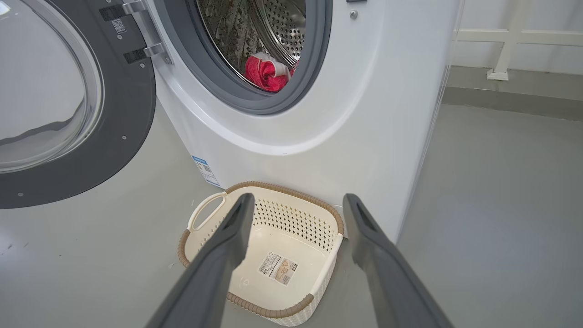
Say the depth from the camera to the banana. Not in the image.
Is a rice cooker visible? No.
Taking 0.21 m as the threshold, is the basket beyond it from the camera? Yes.
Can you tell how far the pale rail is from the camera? Approximately 0.785 m.
